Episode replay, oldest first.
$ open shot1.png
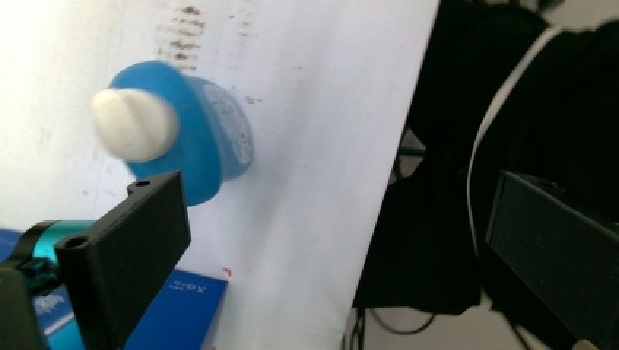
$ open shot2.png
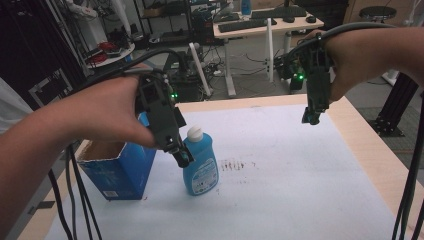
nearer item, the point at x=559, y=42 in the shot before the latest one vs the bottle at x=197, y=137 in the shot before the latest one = the bottle at x=197, y=137 in the shot before the latest one
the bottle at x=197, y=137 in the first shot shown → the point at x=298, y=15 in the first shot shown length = 21.4 centimeters
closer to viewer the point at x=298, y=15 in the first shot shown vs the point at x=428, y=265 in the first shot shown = the point at x=298, y=15 in the first shot shown
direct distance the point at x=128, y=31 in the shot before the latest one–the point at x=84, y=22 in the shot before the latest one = 4.3 centimeters
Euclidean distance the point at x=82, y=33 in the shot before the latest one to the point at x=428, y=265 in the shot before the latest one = 50.9 centimeters
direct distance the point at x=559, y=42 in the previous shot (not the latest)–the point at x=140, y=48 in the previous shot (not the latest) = 48.2 centimeters
